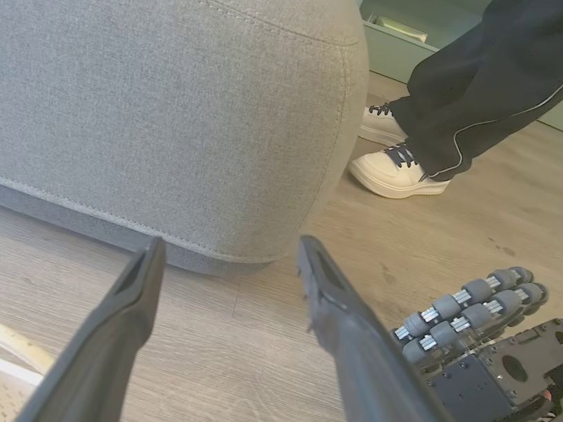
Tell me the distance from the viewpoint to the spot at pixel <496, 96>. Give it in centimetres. about 68.3 centimetres
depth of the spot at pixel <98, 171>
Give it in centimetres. about 29.4 centimetres
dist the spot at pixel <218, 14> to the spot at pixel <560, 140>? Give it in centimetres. about 216.4 centimetres
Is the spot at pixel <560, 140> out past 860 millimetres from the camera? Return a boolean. true
